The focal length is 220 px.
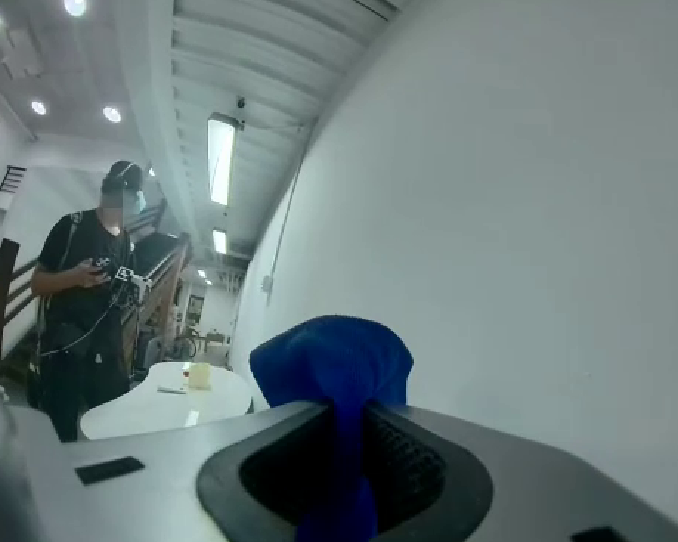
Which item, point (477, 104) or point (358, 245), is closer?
point (477, 104)

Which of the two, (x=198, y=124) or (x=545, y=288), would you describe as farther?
(x=198, y=124)

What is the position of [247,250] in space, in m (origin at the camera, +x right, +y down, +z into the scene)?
(-1.853, -0.437, 4.396)

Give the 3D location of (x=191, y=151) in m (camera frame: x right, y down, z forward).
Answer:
(-1.544, -1.276, 2.008)

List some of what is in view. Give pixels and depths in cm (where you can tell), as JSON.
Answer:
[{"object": "cloth", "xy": [333, 352], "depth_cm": 10.7}, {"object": "person", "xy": [92, 310]}]

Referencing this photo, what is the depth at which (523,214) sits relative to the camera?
14.8 cm

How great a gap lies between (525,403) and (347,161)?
0.641 metres

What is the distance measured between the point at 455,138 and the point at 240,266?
17.464 ft

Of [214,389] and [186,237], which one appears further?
[186,237]

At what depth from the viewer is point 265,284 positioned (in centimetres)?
119.6

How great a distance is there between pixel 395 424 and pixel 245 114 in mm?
2126

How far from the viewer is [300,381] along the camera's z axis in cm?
10.7

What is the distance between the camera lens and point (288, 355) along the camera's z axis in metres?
0.112

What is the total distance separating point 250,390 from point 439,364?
47.54 inches

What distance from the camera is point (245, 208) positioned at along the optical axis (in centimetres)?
312.1

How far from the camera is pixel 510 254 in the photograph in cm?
15.2

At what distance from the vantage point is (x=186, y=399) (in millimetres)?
766

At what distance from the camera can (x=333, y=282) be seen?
0.462 meters
